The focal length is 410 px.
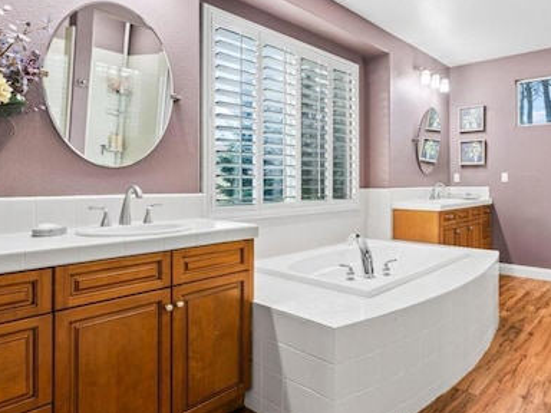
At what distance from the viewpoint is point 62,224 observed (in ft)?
6.40

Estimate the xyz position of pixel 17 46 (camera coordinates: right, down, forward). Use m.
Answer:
(-1.05, -0.67, 1.80)

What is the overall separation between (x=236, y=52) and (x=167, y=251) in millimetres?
1710

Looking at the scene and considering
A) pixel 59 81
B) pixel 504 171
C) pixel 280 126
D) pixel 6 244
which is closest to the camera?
pixel 6 244

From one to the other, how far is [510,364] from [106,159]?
2.59 m

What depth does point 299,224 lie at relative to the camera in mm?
3436

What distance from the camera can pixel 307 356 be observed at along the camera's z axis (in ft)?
5.99

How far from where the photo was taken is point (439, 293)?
2104 millimetres

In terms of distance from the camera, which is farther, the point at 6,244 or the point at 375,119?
the point at 375,119

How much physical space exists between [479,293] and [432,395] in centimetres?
79

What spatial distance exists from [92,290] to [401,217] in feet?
10.3

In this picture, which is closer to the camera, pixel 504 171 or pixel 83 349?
pixel 83 349

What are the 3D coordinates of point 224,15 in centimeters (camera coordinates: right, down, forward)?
(-34, -132, 279)

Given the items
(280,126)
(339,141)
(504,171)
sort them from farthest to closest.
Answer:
(504,171) > (339,141) > (280,126)

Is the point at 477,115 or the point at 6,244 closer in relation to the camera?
the point at 6,244

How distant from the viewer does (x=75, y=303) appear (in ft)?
4.98

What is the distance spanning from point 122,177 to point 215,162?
742mm

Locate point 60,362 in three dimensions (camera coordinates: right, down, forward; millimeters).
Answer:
(-694, 506, 1501)

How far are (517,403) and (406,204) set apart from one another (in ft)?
7.24

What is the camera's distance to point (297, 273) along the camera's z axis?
270 cm

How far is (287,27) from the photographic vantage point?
129 inches

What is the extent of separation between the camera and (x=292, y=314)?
1885 millimetres

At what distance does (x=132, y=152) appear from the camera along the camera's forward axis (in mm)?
2200
